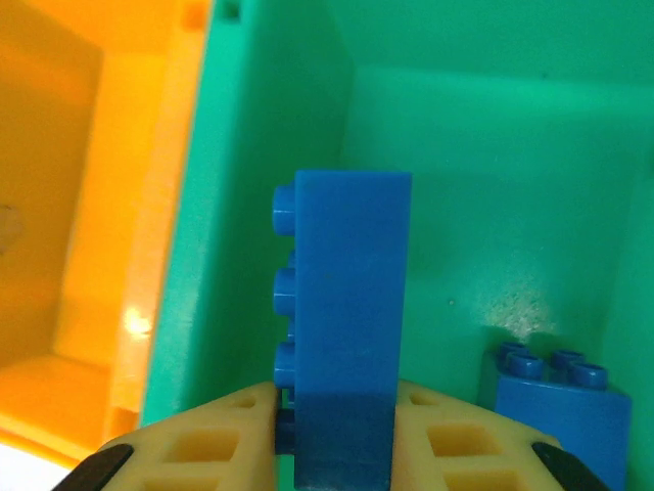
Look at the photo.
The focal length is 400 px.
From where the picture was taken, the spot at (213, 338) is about 8.8 cm away.
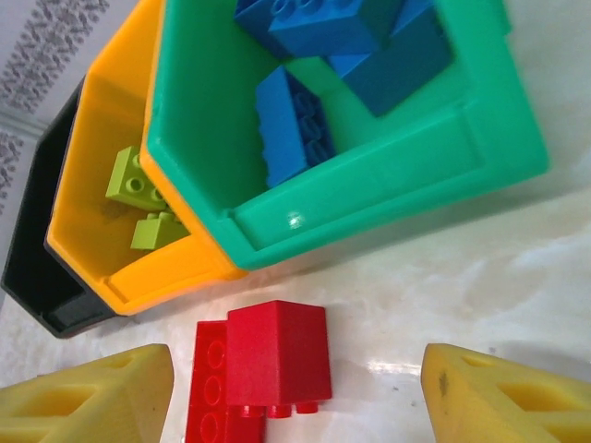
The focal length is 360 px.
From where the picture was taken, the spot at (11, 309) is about 58.0 cm away.
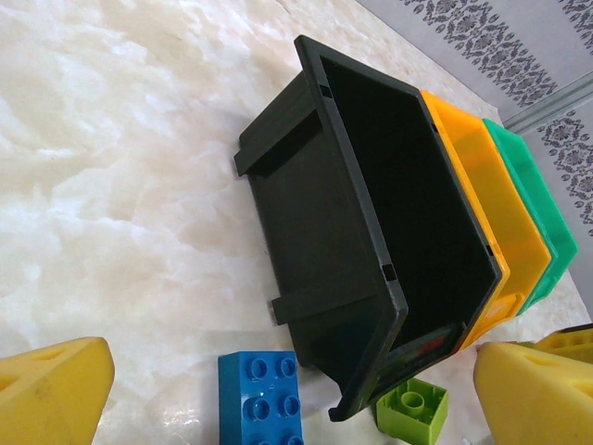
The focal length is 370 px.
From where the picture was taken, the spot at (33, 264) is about 14.0 cm away.
